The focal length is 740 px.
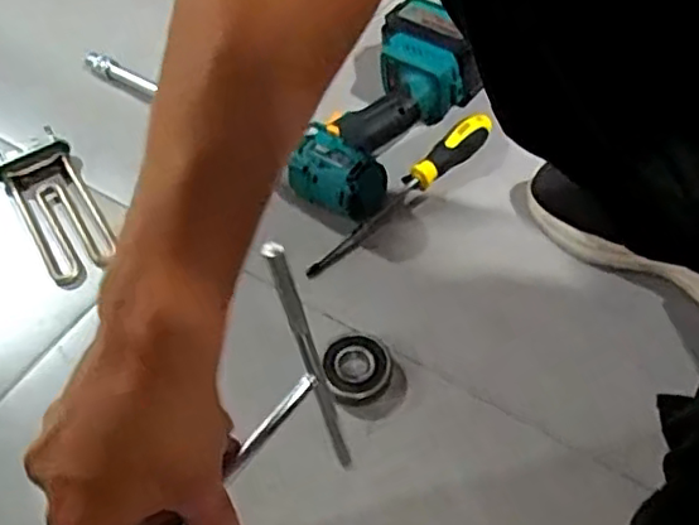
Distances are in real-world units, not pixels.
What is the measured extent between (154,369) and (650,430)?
1.484ft

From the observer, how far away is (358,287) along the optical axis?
657mm

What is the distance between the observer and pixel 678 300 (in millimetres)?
618

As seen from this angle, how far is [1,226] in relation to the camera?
70.8 centimetres

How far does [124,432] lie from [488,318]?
435 millimetres

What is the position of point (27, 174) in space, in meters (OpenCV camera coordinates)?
(-0.320, -0.087, 0.734)

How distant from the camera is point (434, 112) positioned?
2.482 feet

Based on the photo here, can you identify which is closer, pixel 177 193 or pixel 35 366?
pixel 177 193

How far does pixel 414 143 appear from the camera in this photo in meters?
0.762

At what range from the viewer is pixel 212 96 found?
0.736 feet

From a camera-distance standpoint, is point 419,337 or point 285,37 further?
point 419,337

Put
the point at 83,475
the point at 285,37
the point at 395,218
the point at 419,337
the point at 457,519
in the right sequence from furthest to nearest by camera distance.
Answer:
the point at 395,218 → the point at 419,337 → the point at 457,519 → the point at 83,475 → the point at 285,37

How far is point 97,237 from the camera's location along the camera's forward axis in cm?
70.2

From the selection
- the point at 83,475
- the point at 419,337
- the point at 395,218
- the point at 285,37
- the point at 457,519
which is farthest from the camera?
the point at 395,218

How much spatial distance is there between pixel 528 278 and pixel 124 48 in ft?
2.277

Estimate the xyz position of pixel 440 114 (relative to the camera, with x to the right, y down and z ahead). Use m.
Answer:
(0.094, -0.153, 0.763)

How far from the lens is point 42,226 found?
0.718 meters

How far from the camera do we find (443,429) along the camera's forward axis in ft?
1.929

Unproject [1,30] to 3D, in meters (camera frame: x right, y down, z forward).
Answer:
(-0.450, -0.300, 0.957)

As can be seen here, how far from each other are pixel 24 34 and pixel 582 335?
0.803 metres

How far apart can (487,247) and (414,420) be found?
18.6cm

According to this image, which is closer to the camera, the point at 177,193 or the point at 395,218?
the point at 177,193

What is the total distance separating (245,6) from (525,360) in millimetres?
468
